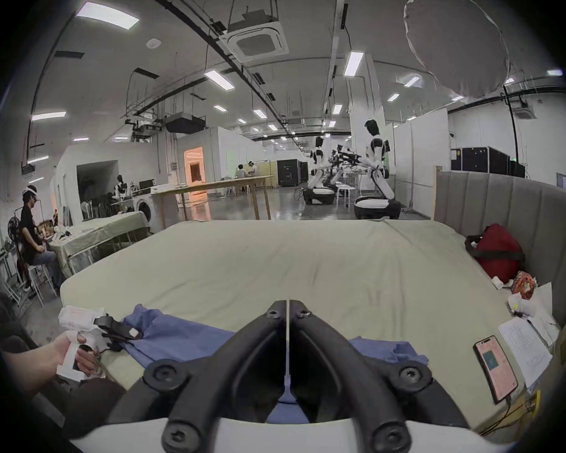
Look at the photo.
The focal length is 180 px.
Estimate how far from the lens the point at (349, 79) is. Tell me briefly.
Roughly 4.31 m from the viewpoint.
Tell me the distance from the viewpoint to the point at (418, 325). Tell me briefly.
Roughly 0.27 m from the viewpoint.
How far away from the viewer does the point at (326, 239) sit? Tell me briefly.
The depth is 0.81 m.
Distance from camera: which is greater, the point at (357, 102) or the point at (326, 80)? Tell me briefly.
The point at (326, 80).
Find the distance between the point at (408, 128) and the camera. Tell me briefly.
It's 2.45 m away.
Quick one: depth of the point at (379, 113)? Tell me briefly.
The camera is 2.78 m from the point at (379, 113).
